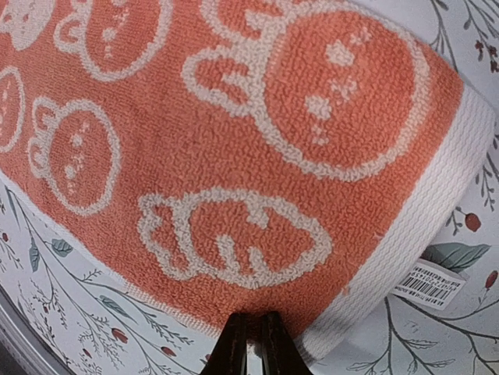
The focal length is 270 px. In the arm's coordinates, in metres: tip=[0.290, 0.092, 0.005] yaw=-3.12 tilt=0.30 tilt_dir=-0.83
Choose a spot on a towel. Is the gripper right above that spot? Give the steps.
Towel: at (253, 156)
Where the gripper would land: (254, 321)
Gap right in the image ≈ 0.001 m
Gap up in the image ≈ 0.063 m
Image right, in the arm's axes = (cos(yaw), sin(yaw)) = (cos(-3.12), sin(-3.12)) = (-1.000, -0.022)
Image up, in the arm's axes = (-sin(yaw), cos(yaw)) = (0.022, -1.000)
Move = gap right × image right + gap up × image up = 0.001 × (-1.000, -0.022) + 0.063 × (0.022, -1.000) = (0.000, -0.063) m
Goal = tip + move = (0.290, 0.092) + (0.000, -0.063) = (0.290, 0.029) m
Distance to move = √(0.000² + (-0.063)²) = 0.063 m
Lined up (within 0.02 m)? 0.063 ≥ 0.02, so no
